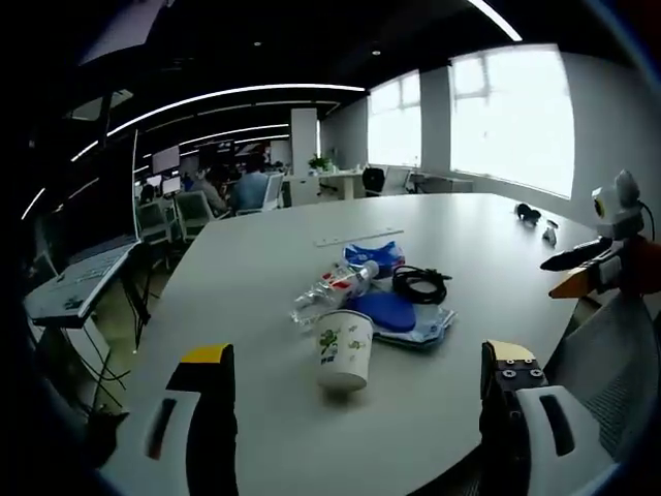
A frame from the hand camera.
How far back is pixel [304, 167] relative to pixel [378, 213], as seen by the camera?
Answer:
4.48 m farther.
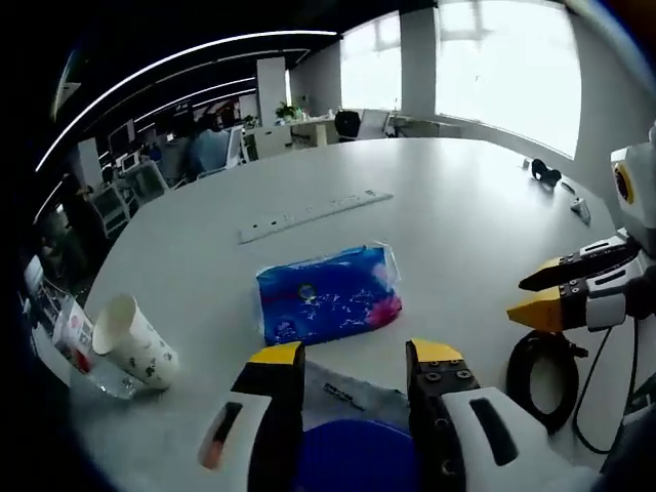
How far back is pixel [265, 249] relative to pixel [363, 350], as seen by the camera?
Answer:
0.12 m farther.
